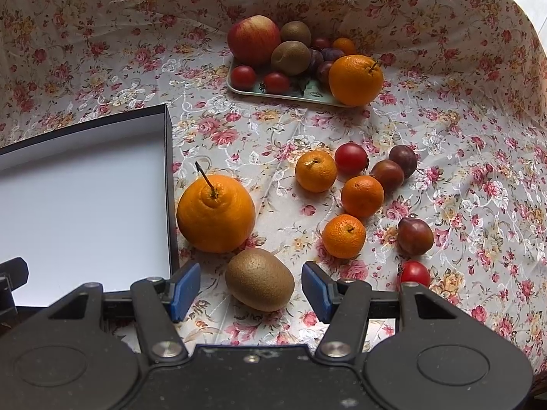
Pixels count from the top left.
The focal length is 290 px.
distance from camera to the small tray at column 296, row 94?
35.9 cm
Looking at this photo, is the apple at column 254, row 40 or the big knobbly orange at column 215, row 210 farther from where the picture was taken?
The apple
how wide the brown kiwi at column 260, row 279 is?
5.6 cm
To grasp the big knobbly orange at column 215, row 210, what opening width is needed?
6.5 cm
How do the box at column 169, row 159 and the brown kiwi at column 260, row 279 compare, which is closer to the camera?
The brown kiwi
